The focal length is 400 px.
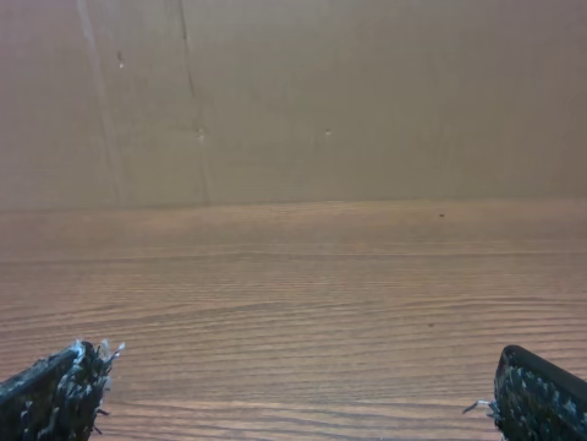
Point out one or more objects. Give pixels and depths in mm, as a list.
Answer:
- brown cardboard wall (308, 99): 571 mm

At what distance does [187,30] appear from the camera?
1.777 feet

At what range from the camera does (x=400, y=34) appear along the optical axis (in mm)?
525

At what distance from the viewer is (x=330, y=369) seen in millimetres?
326

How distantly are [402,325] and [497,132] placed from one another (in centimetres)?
36.4

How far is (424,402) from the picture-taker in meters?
0.292

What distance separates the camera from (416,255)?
1.564 ft

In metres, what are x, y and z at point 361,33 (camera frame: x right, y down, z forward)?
(0.092, -0.251, 0.528)

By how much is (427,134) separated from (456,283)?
0.831 ft

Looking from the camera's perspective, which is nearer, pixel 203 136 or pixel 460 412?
pixel 460 412

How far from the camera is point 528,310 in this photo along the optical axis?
1.224 ft

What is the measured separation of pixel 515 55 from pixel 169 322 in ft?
1.803

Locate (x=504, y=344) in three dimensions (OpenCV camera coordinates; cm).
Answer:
(18.3, 10.7, 33.7)

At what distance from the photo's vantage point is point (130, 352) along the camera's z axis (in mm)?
360

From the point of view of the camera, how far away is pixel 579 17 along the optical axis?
1.642 feet

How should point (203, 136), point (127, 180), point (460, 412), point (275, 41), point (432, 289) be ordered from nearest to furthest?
point (460, 412) → point (432, 289) → point (275, 41) → point (203, 136) → point (127, 180)

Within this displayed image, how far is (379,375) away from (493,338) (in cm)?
11.3

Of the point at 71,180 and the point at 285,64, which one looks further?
the point at 71,180
